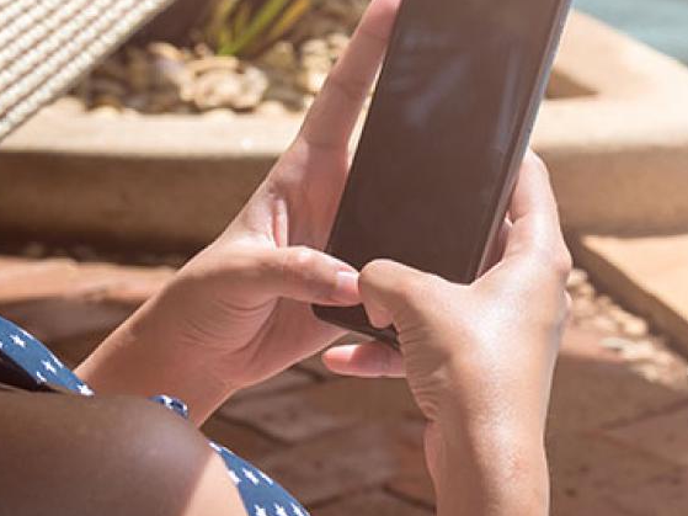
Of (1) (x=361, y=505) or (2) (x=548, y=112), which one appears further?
(2) (x=548, y=112)

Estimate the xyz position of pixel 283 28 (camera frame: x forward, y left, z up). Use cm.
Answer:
(454, 15, 58)

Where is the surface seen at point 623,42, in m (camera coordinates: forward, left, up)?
(4.63, -0.73, 0.56)

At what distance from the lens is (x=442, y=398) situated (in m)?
1.14

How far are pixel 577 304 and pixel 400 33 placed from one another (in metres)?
2.26

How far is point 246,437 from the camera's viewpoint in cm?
296

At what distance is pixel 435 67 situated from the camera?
1384 millimetres

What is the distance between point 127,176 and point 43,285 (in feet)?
1.00

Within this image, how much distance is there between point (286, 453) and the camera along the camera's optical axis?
291 cm

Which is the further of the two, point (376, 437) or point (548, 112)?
point (548, 112)

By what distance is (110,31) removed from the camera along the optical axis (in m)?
1.34

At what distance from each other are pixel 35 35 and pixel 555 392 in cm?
204

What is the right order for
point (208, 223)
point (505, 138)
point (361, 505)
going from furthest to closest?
point (208, 223), point (361, 505), point (505, 138)

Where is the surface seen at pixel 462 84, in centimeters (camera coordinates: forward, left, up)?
(136, -9, 13)

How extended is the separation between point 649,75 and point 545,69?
304 cm

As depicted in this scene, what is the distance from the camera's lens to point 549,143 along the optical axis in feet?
12.2

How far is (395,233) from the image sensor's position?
1351 millimetres

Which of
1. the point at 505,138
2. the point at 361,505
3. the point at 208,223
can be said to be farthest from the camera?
the point at 208,223

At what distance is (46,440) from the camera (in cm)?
98

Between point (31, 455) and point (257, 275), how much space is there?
399mm

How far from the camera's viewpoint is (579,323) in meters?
3.51

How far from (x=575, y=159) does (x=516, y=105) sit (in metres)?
2.47
